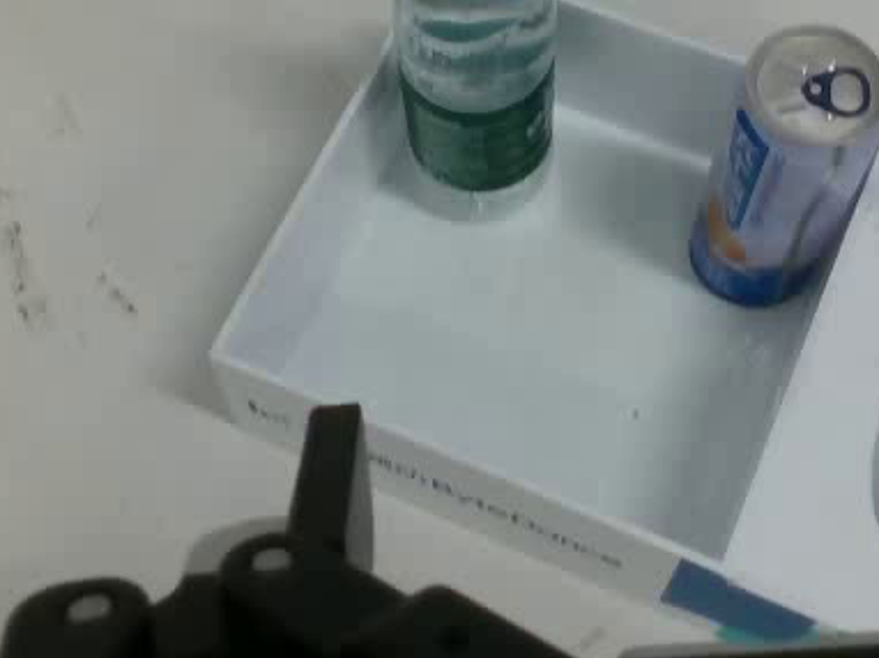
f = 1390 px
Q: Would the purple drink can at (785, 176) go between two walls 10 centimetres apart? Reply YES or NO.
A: YES
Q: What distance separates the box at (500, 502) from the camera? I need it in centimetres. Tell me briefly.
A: Roughly 50.0 centimetres.
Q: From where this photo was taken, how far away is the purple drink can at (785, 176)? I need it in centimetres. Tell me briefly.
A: Its depth is about 48.0 centimetres.
